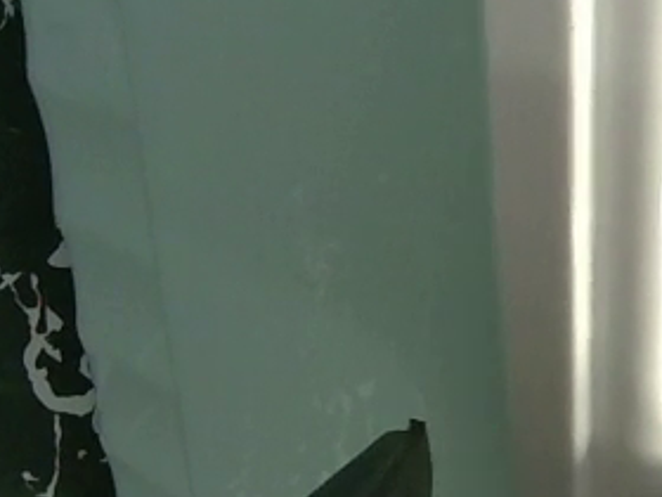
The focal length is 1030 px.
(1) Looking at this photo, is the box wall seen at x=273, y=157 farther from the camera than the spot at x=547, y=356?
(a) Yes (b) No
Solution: (a) Yes
